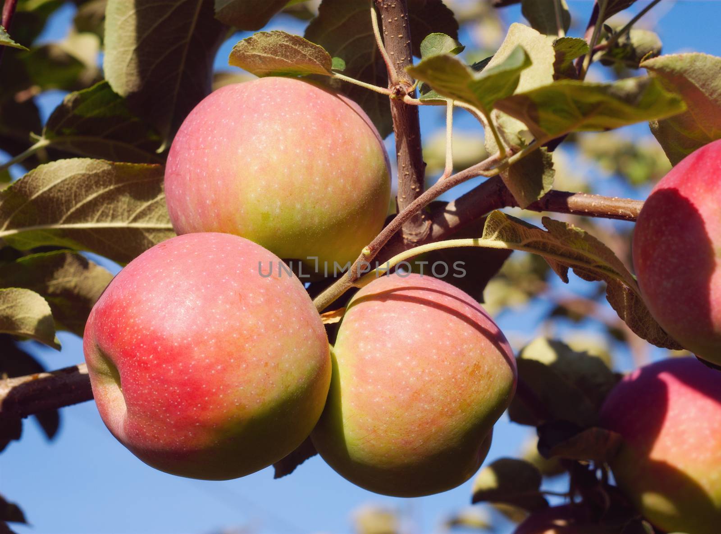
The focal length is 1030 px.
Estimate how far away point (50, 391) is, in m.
0.392
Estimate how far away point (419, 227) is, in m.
0.369
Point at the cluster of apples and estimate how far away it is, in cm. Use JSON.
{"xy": [265, 334], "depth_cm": 31.2}
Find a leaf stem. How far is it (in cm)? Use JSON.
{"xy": [449, 140], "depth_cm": 33.4}
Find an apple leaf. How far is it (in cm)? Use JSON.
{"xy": [584, 264], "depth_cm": 33.4}
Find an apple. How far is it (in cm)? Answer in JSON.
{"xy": [206, 358], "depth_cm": 30.6}
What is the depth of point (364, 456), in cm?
33.3
